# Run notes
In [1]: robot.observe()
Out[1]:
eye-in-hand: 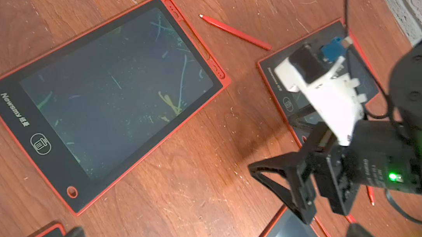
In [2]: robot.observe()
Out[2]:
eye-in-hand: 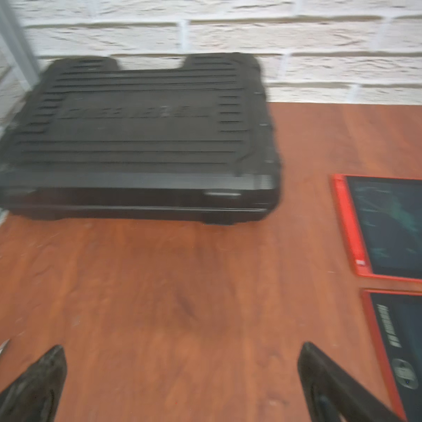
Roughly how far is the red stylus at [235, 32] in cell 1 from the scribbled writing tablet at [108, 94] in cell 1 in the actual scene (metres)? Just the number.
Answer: 0.183
